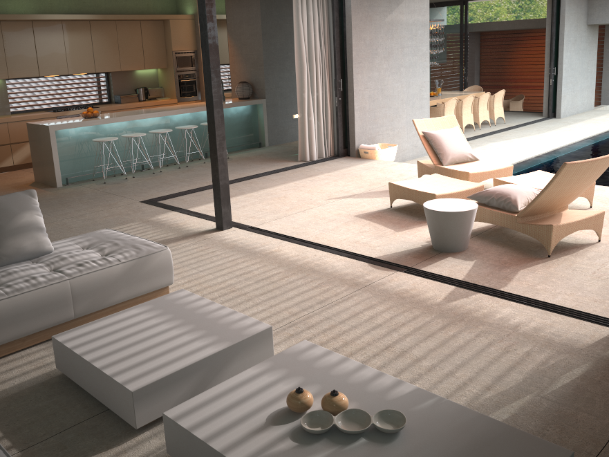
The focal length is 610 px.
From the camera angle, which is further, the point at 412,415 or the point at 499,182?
the point at 499,182

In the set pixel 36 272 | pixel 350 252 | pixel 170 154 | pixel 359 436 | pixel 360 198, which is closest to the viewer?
pixel 359 436

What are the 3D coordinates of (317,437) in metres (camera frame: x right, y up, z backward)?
(0.05, -0.85, -2.55)

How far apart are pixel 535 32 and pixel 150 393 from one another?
66.7 feet

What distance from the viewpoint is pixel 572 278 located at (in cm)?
471

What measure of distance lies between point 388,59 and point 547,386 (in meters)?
7.93

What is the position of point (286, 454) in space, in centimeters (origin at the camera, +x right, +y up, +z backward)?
(-7, -88, -246)

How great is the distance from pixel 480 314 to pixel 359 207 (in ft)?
9.98

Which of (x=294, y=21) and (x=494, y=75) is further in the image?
(x=494, y=75)

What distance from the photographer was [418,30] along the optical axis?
35.3ft

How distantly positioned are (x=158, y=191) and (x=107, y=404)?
210 inches

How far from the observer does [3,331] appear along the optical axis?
12.4 ft

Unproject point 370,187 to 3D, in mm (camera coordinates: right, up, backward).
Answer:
(858, 544, -7966)

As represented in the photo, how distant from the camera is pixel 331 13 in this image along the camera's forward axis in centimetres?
961

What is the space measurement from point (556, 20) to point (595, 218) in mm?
11751

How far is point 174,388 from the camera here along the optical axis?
10.2 feet

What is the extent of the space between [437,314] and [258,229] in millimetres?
2571

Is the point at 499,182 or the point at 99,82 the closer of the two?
the point at 499,182

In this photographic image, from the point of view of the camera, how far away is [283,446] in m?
2.51

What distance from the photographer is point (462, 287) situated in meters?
4.57

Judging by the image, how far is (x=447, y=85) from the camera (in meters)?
18.6

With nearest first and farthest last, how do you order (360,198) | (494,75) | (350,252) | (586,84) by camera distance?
1. (350,252)
2. (360,198)
3. (586,84)
4. (494,75)

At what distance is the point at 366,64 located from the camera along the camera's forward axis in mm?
9893
